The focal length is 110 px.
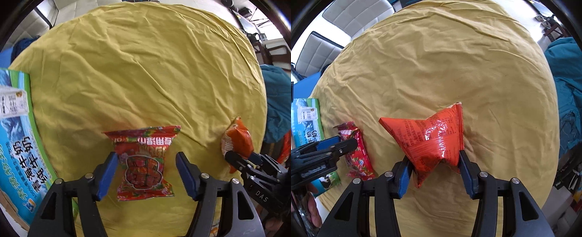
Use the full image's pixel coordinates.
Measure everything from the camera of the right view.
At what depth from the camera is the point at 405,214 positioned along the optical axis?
6.49 inches

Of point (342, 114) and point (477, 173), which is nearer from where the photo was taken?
point (477, 173)

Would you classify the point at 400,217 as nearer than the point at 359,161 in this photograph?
No

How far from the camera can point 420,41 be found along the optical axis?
120 mm

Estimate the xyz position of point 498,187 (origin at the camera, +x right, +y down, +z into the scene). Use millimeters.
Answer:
(45, 45, 61)

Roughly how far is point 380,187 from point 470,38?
0.573 ft

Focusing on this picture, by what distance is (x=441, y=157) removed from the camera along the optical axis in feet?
0.289

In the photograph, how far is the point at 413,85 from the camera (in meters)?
0.132

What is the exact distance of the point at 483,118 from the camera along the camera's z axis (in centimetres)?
12.0

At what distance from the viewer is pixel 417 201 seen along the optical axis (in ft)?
0.500

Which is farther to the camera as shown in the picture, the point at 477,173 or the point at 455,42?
the point at 455,42

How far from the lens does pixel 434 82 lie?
4.99 inches

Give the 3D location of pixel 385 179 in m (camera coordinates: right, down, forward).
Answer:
(-0.034, 0.039, 0.066)

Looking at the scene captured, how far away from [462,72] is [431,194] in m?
0.172

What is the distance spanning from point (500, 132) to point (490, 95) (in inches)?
1.79

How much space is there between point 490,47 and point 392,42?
0.138 meters

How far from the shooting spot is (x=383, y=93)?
0.468 feet

